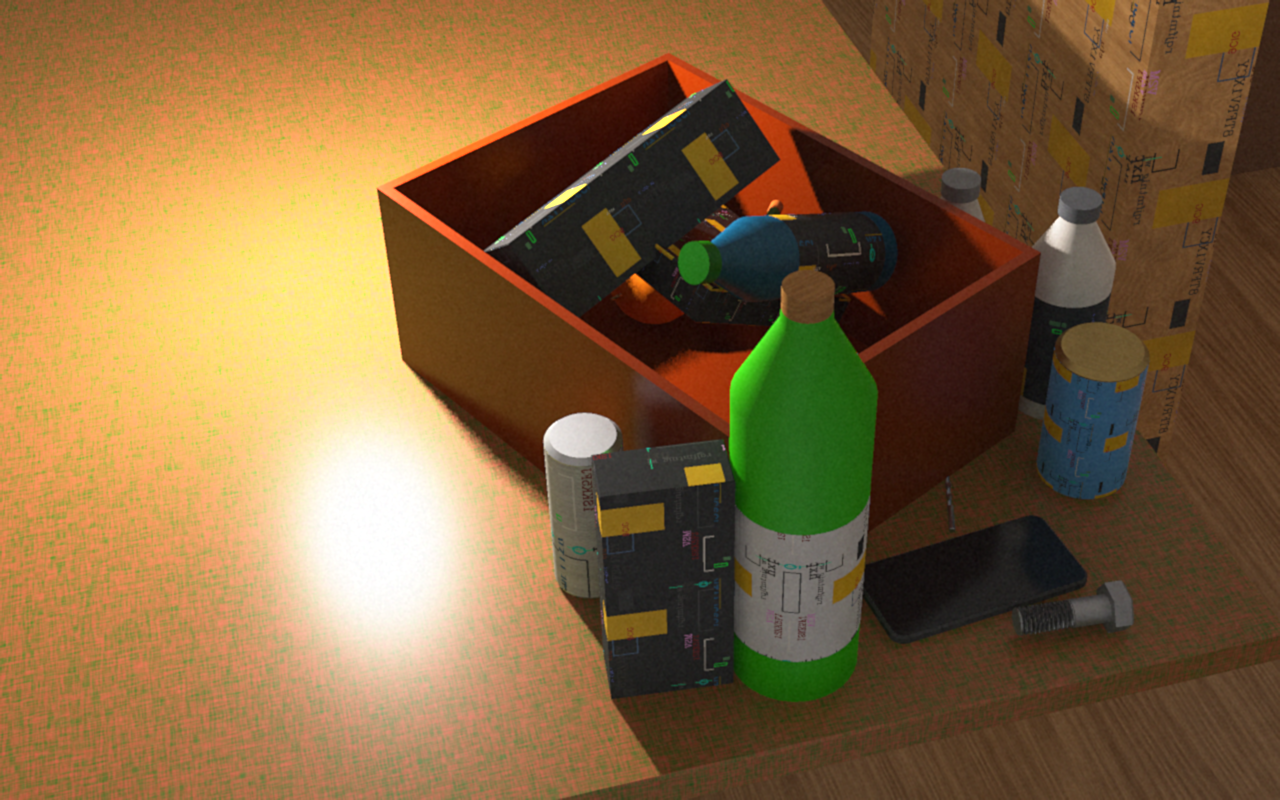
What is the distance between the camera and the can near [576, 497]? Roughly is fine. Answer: 118 cm.
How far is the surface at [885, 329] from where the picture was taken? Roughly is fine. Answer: 143 cm.
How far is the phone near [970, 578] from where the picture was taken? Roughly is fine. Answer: 124 cm.
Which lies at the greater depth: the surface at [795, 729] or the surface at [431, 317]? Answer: The surface at [431, 317].
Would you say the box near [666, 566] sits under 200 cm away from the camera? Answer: Yes.
